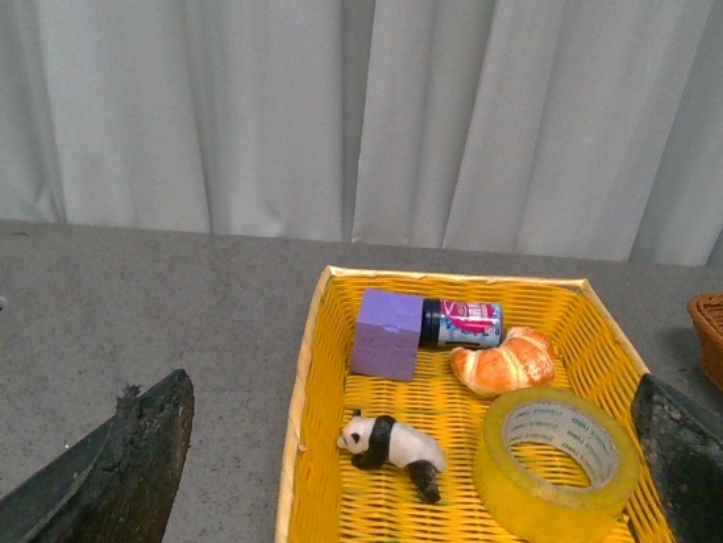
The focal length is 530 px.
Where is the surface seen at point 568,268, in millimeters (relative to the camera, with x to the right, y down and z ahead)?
(280, -4, 712)

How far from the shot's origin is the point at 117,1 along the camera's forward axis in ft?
1.932

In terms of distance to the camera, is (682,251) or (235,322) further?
(682,251)

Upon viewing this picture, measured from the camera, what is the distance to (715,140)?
65.9 centimetres

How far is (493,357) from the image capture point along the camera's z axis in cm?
46.2

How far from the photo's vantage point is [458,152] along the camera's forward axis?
2.191 ft

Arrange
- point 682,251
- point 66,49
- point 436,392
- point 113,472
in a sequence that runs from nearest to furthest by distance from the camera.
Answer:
1. point 113,472
2. point 436,392
3. point 66,49
4. point 682,251

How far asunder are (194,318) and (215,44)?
12.51 inches

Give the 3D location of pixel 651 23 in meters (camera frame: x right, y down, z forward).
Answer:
(0.318, -0.272, 0.585)

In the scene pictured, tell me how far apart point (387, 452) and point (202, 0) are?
0.526 meters

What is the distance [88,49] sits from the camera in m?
0.615

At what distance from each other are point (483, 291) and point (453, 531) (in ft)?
0.844

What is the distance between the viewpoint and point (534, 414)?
0.416 meters

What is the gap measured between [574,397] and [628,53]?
0.415m

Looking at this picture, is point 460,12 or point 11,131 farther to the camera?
point 11,131

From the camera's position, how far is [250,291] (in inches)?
24.19

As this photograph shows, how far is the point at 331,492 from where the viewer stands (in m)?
0.366

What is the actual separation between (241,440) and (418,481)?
0.495ft

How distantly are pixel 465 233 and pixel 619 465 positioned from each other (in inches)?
15.91

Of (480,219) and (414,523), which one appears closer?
(414,523)

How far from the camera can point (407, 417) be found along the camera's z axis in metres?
0.457

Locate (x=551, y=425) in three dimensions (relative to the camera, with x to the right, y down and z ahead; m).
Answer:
(0.154, 0.125, 0.421)

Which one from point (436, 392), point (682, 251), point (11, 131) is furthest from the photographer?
point (682, 251)
